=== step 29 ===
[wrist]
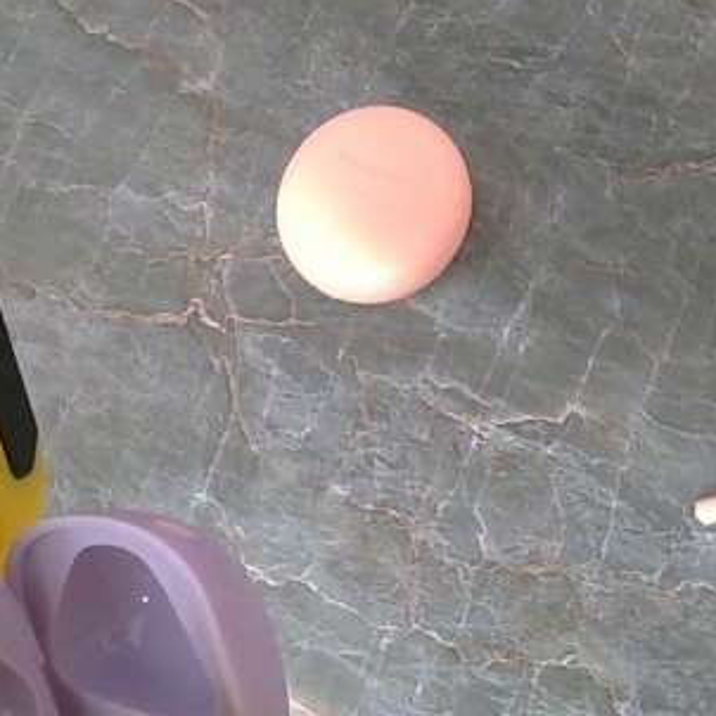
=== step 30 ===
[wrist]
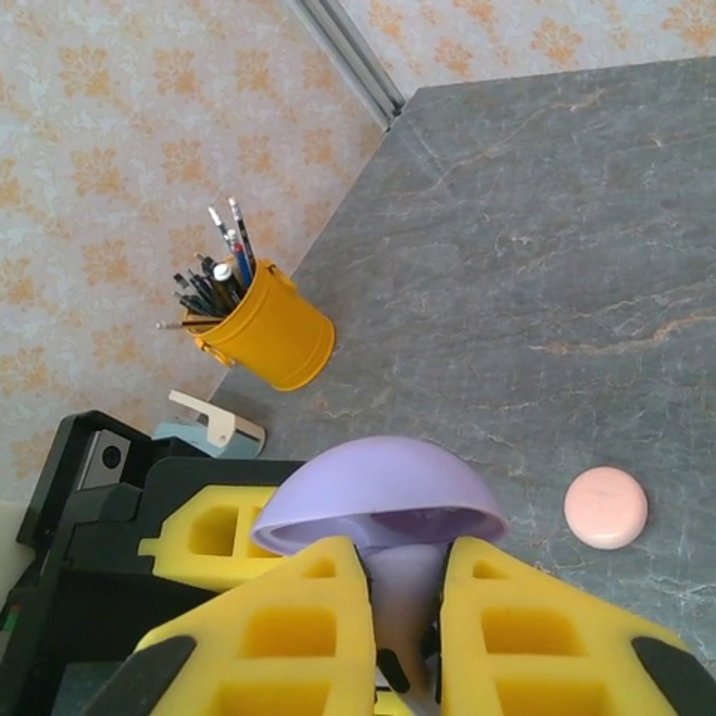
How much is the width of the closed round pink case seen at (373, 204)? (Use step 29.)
~4.9 cm
